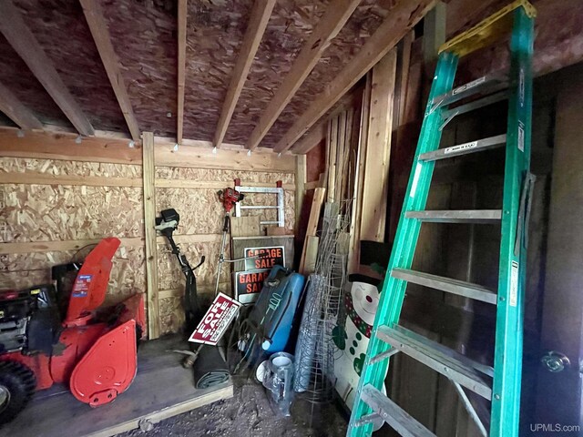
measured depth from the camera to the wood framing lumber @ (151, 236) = 2.69 meters.
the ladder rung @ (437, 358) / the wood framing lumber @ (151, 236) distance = 2.40 meters.
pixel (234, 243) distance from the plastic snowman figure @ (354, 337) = 1.48 meters.
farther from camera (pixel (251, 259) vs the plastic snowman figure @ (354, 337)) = Pixel (251, 259).
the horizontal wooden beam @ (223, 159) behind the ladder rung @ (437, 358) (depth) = 1.74 meters.
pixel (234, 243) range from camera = 2.93 meters.
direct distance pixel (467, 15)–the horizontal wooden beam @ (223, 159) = 2.16 meters.
